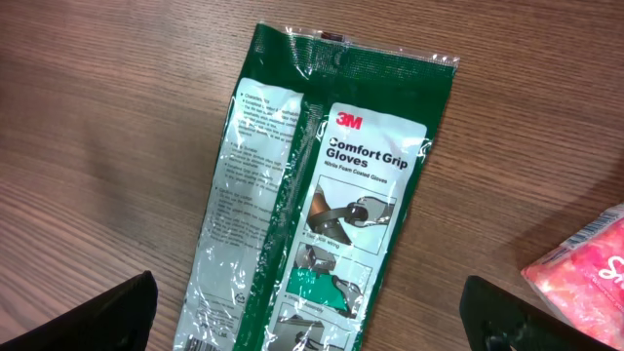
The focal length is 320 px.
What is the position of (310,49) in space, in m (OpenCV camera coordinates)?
(0.001, -0.086, 0.216)

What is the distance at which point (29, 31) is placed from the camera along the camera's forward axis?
289 millimetres

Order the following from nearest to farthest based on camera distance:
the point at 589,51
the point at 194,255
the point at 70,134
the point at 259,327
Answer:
the point at 589,51 → the point at 259,327 → the point at 194,255 → the point at 70,134

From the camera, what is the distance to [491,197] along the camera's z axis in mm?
192

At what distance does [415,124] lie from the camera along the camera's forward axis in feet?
0.647

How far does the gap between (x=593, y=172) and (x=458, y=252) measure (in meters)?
0.086

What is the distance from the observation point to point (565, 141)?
0.180 m

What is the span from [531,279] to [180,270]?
244 millimetres

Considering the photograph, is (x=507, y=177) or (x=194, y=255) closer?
(x=507, y=177)

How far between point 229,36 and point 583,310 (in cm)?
27.3

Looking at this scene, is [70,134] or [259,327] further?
[70,134]

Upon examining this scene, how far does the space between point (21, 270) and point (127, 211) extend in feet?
0.489

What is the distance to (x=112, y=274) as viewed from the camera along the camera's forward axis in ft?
0.912

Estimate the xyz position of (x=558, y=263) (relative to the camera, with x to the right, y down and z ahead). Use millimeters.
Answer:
(132, 47, 166)

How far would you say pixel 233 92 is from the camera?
0.225 metres

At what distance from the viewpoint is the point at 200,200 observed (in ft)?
0.820

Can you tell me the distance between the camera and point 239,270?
0.233 meters

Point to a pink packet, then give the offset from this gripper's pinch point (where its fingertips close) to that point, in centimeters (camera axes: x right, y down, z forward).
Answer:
(584,269), offset (14.1, 1.4, 6.5)
